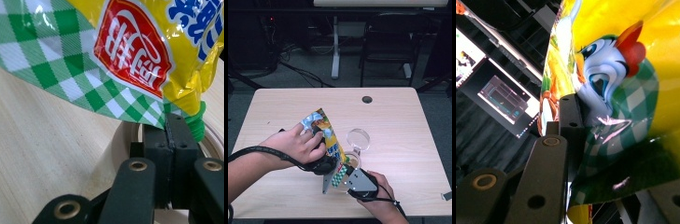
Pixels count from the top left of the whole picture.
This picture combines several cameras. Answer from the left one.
### How far is pixel (116, 49) located from pixel (62, 181)? Measure in meters.
Approx. 0.140 m

### closer one? pixel (62, 181) / pixel (123, 220)
Pixel (123, 220)

### Pixel (174, 14) is how far from the camera? Measure in meters.
Approx. 0.094 m

